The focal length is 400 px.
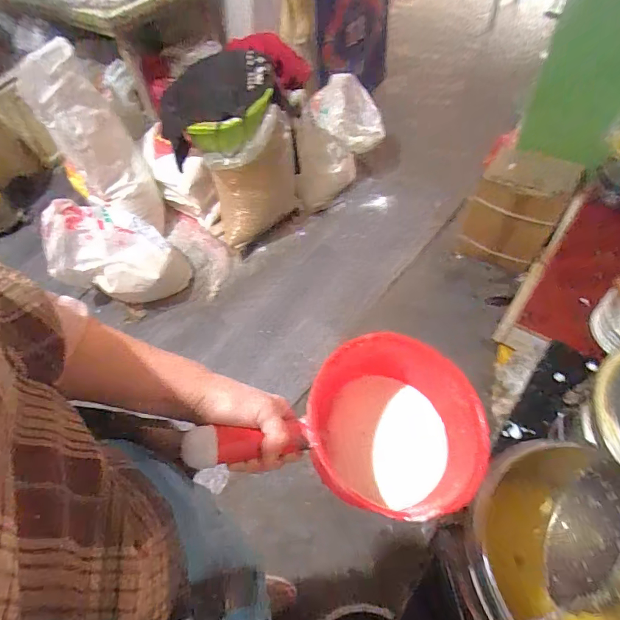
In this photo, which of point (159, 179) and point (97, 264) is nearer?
point (97, 264)

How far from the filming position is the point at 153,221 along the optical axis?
5.467ft

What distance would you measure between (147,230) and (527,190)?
134.3 cm

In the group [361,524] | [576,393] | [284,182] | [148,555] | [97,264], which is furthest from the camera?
[284,182]

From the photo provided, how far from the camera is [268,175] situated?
147.8 cm

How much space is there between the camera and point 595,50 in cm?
111.4

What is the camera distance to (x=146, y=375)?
34.2 cm

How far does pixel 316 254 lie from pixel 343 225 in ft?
0.637

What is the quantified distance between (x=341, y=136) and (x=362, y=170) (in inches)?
8.25

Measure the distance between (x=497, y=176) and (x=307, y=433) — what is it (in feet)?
4.237

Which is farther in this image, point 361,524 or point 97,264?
point 97,264

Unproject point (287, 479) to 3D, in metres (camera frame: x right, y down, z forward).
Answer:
(-0.065, 0.479, 1.125)

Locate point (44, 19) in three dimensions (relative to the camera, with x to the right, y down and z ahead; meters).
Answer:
(-1.113, -1.218, 1.662)

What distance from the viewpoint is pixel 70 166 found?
1393 millimetres

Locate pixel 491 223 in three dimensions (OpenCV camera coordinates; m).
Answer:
(0.678, -0.322, 1.482)

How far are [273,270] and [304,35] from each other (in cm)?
103.5

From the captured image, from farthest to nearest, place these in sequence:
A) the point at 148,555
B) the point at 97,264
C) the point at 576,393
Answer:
the point at 97,264 > the point at 576,393 > the point at 148,555

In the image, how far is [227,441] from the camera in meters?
0.358

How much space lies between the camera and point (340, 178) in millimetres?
1782

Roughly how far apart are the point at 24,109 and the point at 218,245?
3.636 ft

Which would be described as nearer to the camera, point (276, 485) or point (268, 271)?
point (276, 485)

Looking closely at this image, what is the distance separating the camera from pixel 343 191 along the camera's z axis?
1800 millimetres

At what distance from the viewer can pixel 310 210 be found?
5.727 feet
